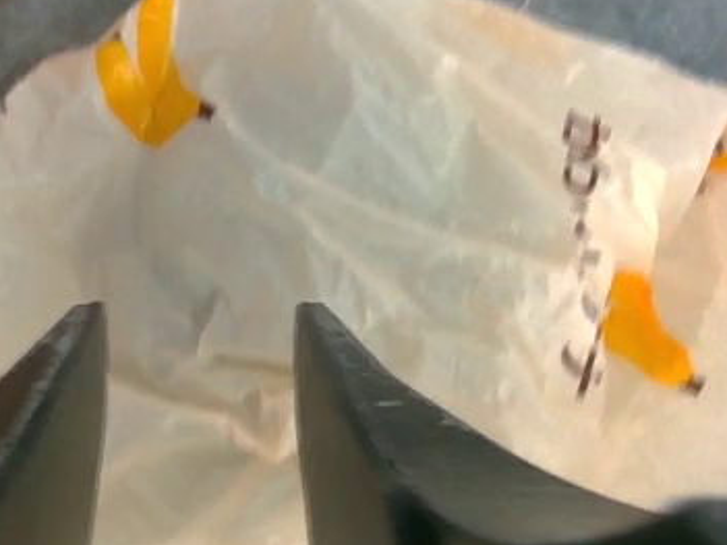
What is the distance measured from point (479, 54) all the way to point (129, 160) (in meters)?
0.089

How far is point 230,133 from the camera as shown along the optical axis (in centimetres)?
20.7

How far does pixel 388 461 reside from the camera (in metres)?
0.087

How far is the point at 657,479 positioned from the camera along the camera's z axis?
0.217 meters

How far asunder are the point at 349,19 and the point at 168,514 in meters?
0.124

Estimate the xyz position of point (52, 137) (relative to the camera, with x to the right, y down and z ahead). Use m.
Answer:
(-0.078, -0.034, 0.215)

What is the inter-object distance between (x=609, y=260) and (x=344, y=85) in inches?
2.77

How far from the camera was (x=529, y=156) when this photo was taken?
20.8cm

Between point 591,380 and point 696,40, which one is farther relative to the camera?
point 696,40

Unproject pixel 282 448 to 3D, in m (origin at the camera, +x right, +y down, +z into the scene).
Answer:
(-0.018, 0.038, 0.196)

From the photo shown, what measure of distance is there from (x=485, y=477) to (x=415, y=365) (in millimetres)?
106

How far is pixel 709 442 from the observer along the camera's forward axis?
0.220m

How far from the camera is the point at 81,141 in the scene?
0.217 m

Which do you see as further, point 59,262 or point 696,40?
point 696,40

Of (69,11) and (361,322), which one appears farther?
(69,11)

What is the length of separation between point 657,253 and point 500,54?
0.200 feet

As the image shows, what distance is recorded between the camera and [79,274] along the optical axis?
0.215 meters

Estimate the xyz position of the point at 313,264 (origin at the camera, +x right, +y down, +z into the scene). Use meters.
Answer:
(-0.011, -0.002, 0.196)

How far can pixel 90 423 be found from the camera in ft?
0.394

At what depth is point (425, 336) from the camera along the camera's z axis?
0.626 ft

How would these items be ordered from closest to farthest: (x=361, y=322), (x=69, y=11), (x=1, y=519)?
(x=1, y=519), (x=361, y=322), (x=69, y=11)

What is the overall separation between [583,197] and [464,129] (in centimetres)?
3.0

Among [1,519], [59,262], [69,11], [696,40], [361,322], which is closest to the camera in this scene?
[1,519]
